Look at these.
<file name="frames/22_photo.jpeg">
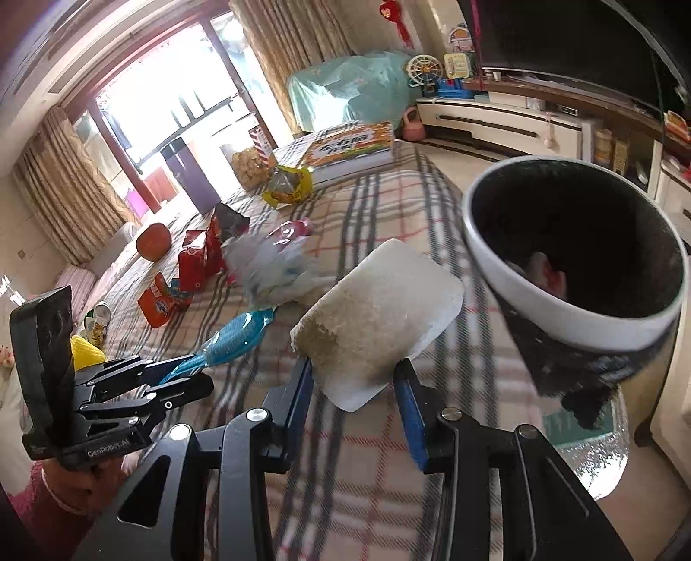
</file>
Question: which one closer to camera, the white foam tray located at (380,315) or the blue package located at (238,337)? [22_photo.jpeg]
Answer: The white foam tray

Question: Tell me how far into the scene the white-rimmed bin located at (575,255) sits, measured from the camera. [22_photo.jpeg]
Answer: Roughly 22.1 cm

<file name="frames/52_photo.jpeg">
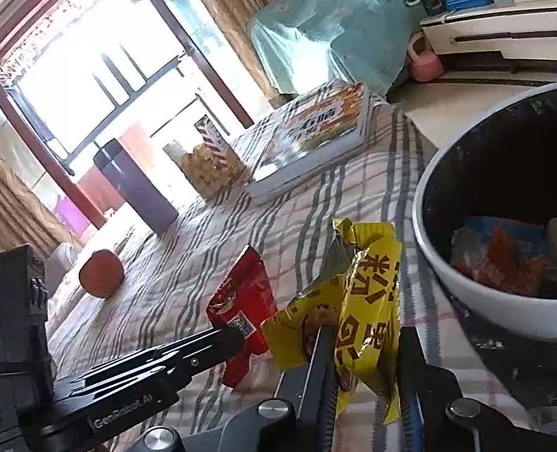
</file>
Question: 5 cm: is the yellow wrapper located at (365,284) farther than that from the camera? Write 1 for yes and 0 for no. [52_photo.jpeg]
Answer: 1

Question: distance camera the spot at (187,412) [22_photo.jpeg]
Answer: Roughly 17.8 cm

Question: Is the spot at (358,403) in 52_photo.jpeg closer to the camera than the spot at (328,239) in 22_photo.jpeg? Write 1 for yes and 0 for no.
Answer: 1

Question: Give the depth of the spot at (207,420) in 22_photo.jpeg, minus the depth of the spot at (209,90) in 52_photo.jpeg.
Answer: -252.8 cm

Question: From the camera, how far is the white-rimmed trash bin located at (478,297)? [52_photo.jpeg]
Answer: Roughly 14.4 cm

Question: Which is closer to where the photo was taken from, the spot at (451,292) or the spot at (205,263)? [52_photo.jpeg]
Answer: The spot at (451,292)

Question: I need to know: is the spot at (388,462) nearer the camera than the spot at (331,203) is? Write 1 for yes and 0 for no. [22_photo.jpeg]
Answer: 1

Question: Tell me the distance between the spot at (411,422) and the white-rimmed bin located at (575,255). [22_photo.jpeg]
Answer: Roughly 28.8 cm

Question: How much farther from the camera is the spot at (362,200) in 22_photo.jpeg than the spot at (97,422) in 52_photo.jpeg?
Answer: 13.1 cm

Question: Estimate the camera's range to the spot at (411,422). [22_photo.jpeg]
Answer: Roughly 8.0 cm

